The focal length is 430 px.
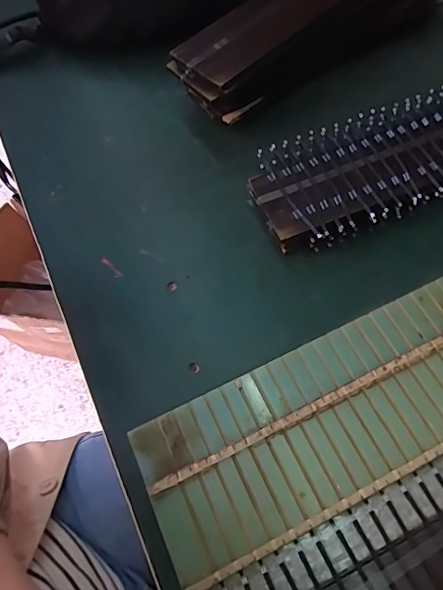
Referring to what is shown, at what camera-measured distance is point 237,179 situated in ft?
1.260

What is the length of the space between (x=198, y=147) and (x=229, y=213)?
3.12 inches

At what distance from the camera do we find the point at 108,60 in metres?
0.457

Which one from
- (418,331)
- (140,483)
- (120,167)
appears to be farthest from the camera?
(120,167)

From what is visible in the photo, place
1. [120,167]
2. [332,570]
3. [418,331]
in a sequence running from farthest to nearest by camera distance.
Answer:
[120,167] > [418,331] > [332,570]

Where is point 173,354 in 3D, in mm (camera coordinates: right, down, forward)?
(-35, 44, 317)

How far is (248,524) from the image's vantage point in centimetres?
25.8

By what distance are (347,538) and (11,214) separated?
94.4cm

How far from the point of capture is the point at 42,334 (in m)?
0.897

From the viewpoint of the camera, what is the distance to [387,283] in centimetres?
32.2

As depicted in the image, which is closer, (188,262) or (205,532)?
(205,532)

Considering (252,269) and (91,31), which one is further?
(91,31)

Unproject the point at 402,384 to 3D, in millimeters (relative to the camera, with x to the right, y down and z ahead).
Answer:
(122, 60, 285)

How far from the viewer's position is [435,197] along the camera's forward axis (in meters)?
0.338

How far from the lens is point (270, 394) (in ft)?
0.958

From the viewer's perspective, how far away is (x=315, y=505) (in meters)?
0.257

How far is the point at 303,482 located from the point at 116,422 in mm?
129

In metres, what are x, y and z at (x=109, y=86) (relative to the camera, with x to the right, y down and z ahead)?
(-0.119, -0.223, 0.459)

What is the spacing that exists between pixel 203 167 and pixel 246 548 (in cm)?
30.2

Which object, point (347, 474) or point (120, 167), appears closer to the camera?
point (347, 474)

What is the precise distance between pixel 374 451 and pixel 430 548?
5.8 cm

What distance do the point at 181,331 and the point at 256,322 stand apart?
5.7 cm

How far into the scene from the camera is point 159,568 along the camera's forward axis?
256 millimetres
